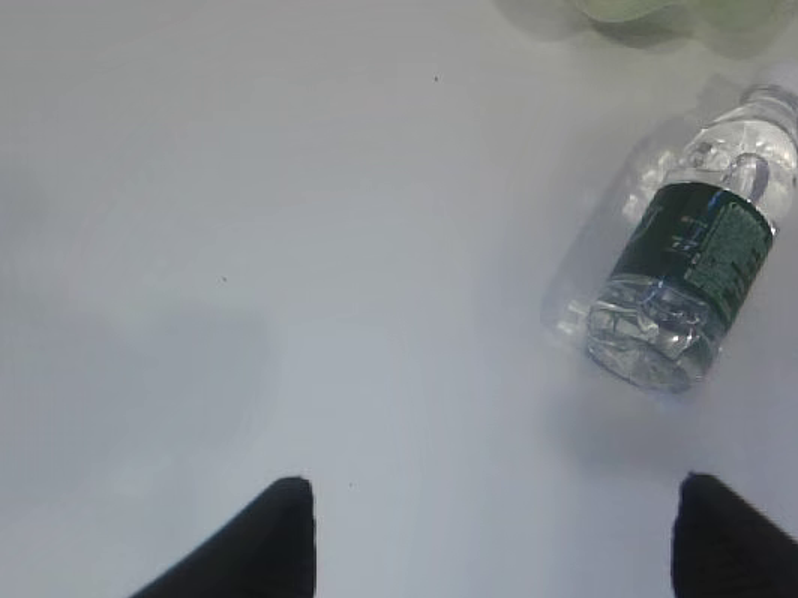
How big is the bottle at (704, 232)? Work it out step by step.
True size ≈ 17.7 cm
Opposite edges: (628, 379), (790, 67)
Apparent size = √((790 - 628)² + (379 - 67)²) = 352 px
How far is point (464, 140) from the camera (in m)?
0.393
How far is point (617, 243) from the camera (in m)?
0.383
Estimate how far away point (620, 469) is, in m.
0.350
